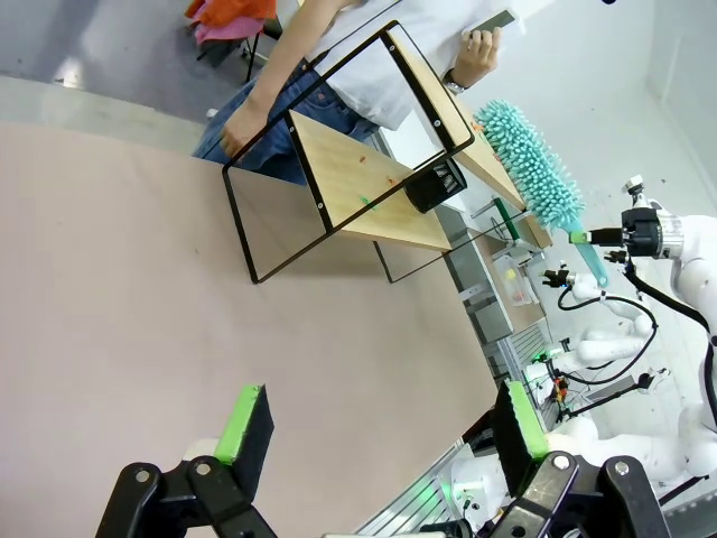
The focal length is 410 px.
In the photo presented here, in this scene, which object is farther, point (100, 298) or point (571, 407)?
point (571, 407)

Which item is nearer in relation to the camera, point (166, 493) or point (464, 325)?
point (166, 493)

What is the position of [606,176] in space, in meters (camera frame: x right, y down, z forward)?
(2.194, -0.870, 3.055)

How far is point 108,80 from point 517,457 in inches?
77.63

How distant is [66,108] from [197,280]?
1.34m

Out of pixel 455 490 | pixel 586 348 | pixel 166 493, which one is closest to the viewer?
pixel 166 493

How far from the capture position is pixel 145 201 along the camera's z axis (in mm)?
474

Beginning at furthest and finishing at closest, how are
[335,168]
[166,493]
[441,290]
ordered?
[441,290], [335,168], [166,493]

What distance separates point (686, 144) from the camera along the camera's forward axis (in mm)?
2581

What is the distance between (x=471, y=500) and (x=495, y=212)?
1653 millimetres

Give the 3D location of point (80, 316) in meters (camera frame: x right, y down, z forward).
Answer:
(-0.285, 0.043, 0.347)

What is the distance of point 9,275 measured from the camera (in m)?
0.29

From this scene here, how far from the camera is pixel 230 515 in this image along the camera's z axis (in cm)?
7.9

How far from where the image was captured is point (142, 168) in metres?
0.49

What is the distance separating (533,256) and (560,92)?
1.38m

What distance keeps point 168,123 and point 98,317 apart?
5.205ft

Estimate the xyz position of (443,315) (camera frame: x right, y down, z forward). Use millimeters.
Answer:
(223, 106, 1049)

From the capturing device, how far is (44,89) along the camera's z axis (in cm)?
112.2

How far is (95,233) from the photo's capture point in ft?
1.30

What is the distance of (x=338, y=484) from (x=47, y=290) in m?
0.45

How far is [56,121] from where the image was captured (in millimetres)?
1146

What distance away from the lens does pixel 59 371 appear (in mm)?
307

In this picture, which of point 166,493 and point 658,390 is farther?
point 658,390
